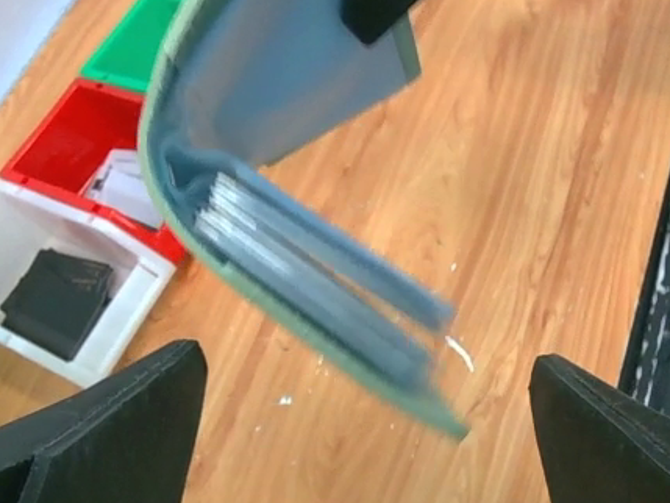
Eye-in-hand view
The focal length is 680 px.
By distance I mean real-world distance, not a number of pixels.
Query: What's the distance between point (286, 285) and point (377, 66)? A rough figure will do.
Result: About 9 centimetres.
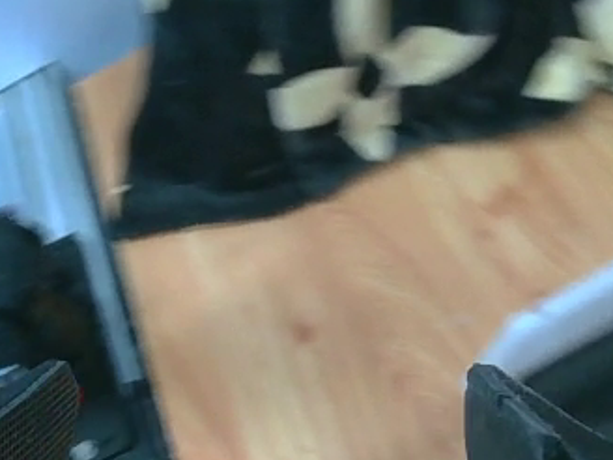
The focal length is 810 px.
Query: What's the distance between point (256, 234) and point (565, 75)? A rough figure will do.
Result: About 25 centimetres.
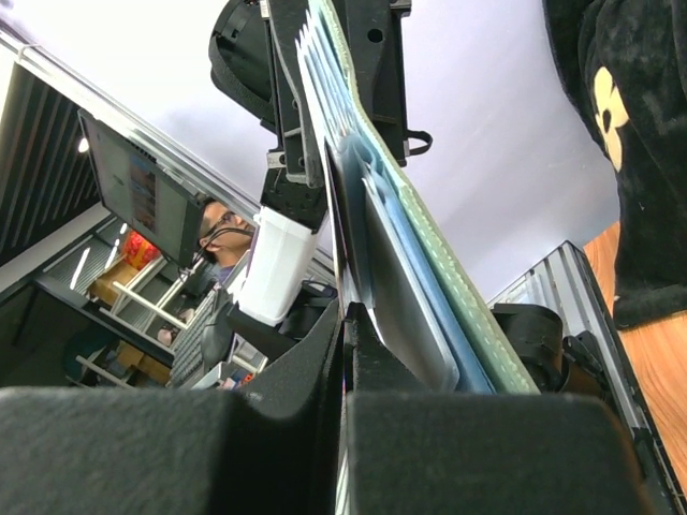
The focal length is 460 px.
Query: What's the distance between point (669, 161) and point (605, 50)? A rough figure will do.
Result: About 15 centimetres.
